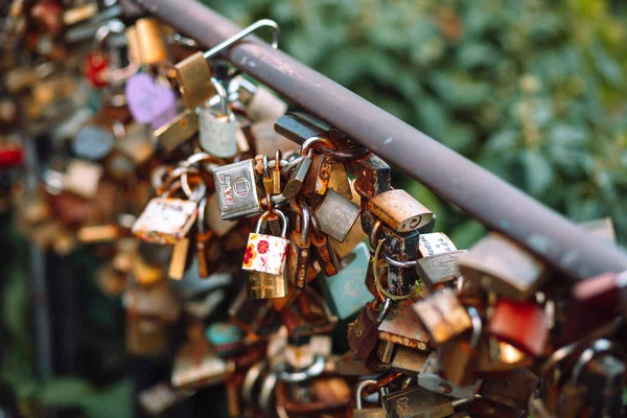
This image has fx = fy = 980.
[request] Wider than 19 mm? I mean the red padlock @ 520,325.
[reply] Yep
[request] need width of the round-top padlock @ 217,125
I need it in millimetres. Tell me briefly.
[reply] Just about 29 mm.
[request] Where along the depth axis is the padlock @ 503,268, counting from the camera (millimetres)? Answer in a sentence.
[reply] The camera is 572 mm from the padlock @ 503,268.
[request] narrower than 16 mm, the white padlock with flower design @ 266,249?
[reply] Nope
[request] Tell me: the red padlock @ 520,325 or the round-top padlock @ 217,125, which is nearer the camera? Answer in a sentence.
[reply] That would be the red padlock.
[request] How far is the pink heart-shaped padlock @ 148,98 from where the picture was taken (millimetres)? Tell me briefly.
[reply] Approximately 874 mm.
